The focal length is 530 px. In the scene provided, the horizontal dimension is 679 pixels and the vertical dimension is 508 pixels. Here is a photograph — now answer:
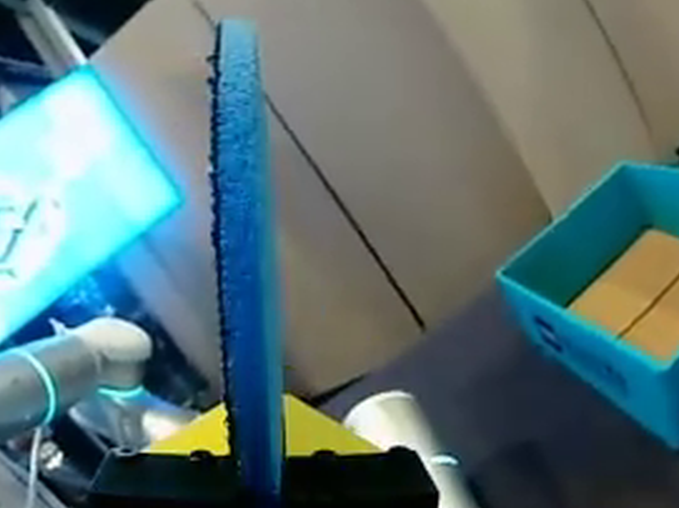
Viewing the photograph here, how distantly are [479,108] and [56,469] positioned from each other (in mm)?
2475

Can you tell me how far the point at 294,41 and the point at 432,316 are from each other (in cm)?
120.2

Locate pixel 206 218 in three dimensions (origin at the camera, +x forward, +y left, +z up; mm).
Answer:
(1990, 511, 133)

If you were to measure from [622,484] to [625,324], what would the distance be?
26.7cm

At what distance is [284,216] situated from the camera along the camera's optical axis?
200.2cm

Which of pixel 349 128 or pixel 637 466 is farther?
pixel 349 128

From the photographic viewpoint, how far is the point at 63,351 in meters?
0.573

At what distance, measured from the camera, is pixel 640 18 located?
1882mm

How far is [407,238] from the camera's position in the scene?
2.013 metres

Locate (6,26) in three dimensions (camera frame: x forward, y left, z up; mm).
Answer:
(4895, 3883, 2662)

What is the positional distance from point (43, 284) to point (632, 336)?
1730 millimetres

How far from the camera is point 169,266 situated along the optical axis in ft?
6.675

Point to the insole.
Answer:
[244,314]

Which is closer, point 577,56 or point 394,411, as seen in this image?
point 394,411

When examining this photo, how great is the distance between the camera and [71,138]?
5.412ft

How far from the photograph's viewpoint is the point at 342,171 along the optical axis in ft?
6.314

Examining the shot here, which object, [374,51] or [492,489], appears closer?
[492,489]

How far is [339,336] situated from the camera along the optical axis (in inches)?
86.21
